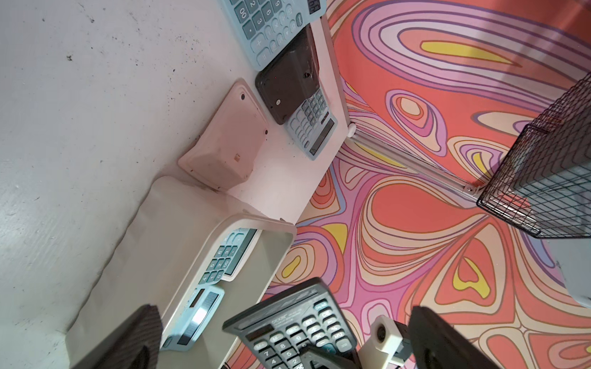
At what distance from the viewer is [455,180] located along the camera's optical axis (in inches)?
29.74

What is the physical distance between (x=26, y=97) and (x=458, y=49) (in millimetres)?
538

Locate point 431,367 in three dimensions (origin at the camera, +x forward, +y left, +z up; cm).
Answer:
(8.2, -4.8, -6.0)

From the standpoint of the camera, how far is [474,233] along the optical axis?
2.360 ft

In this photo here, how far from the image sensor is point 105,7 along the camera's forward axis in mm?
204

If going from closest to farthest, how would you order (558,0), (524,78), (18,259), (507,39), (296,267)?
(18,259) → (558,0) → (507,39) → (524,78) → (296,267)

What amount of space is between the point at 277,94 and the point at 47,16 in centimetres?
28.0

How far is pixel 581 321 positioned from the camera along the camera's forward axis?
60.0 centimetres

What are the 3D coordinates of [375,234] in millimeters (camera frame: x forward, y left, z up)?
(805, -271, -158)

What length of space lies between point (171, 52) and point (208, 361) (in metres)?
0.450

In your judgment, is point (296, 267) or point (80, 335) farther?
point (296, 267)

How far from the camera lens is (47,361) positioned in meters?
0.310

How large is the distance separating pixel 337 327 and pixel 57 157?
1.127 feet

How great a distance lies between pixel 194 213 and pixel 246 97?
7.39 inches

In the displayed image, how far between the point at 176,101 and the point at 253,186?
24.9 cm

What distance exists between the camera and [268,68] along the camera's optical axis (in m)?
0.370

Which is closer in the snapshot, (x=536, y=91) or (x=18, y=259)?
(x=18, y=259)

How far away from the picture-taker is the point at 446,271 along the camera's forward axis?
0.716 m

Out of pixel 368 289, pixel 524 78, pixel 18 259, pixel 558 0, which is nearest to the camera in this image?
pixel 18 259

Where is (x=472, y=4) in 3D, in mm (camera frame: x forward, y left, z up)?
(320, -238, 228)

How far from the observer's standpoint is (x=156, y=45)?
247 millimetres

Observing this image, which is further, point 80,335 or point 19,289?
point 80,335

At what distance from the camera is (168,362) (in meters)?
0.390
